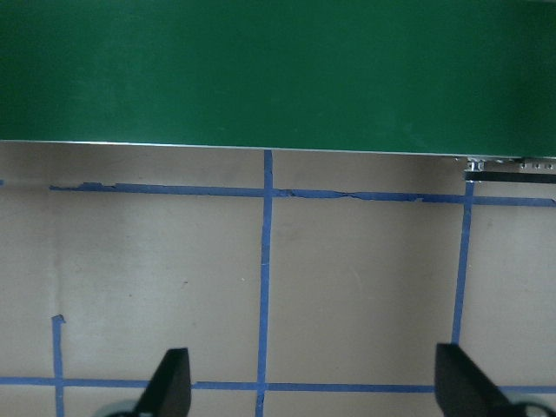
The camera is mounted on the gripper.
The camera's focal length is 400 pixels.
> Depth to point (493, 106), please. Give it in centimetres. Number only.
39.4
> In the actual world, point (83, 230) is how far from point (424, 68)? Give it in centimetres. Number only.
40.8
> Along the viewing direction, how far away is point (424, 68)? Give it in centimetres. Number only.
38.8
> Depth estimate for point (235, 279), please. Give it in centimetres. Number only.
47.8
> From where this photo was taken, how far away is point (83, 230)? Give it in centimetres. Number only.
46.5
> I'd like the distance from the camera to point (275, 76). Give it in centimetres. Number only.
38.3
